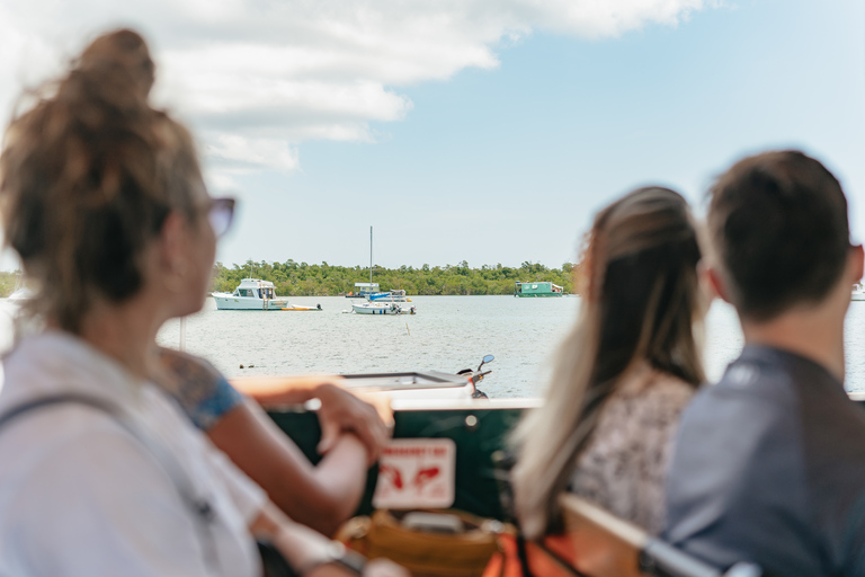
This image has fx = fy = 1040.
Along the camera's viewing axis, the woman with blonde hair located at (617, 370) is 6 ft out.
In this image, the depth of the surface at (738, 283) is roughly 6 ft.
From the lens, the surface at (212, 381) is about 6 ft away.
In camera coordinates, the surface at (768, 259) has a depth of 6 ft.
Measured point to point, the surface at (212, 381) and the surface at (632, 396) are 3 ft apart.
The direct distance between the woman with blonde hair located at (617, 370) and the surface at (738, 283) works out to 1 ft.
